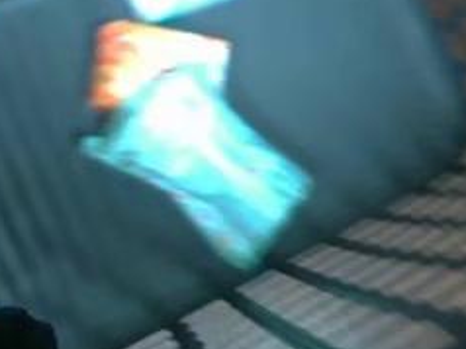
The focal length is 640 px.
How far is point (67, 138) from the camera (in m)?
0.388
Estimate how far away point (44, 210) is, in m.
0.376
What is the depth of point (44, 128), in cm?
38.5
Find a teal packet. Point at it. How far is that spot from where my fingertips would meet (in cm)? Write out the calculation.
Where the fingertips would meet: pixel (281, 346), depth ~ 9.5 cm
Teal packet: pixel (179, 140), depth ~ 37.4 cm
Forward = object depth - fingertip depth = 37.4 - 9.5 = 27.9 cm
Right of the fingertips ~ -6.3 cm
Down from the fingertips ~ -2.2 cm
Total distance = sqrt(forward**2 + right**2 + down**2) = sqrt(27.9**2 + (-6.3)**2 + (-2.2)**2) = 28.7 cm
